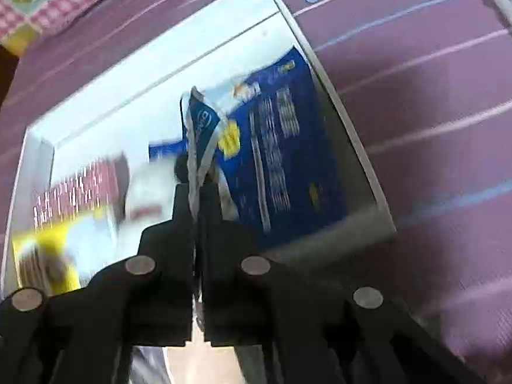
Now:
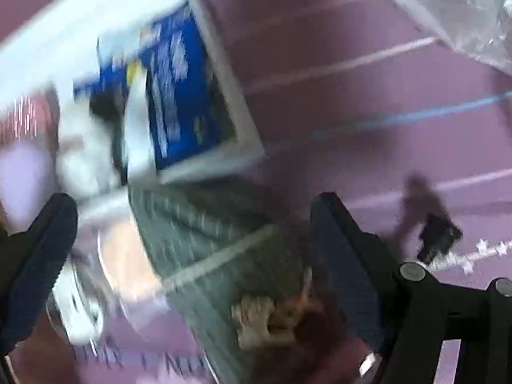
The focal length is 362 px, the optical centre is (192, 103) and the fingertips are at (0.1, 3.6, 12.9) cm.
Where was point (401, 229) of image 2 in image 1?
out of view
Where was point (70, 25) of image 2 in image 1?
[147, 85]
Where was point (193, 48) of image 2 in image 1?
[303, 104]
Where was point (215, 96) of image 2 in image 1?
[336, 156]
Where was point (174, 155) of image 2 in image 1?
[280, 232]
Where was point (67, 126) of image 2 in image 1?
[140, 192]
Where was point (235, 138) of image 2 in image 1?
[369, 208]
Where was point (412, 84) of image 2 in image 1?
out of view
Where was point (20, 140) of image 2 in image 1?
[79, 207]
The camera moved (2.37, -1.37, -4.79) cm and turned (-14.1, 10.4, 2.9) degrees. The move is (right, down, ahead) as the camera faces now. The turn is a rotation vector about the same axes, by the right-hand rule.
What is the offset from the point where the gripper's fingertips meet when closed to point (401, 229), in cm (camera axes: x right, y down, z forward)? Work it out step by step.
Match in image 1: out of view, so can't triangulate
Depth ≈ 16.3 cm
Right of the camera ≈ 11.4 cm
Down from the camera ≈ 6.8 cm
From the fingertips = (right, down, depth) − fingertips = (11.4, 6.8, 16.3) − (0.1, 3.6, 12.9) = (11.3, 3.2, 3.4) cm
Is that point where the fingertips would close? no
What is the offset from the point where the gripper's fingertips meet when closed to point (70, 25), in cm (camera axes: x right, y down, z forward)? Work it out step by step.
Match in image 1: (147, 85)
Lens distortion: too large to triangulate
Depth ≈ 33.5 cm
Right of the camera ≈ -12.0 cm
Down from the camera ≈ -7.7 cm
From the fingertips = (right, down, depth) − fingertips = (-12.0, -7.7, 33.5) − (0.1, 3.6, 12.9) = (-12.1, -11.3, 20.6) cm
Is that point where the fingertips would close? no
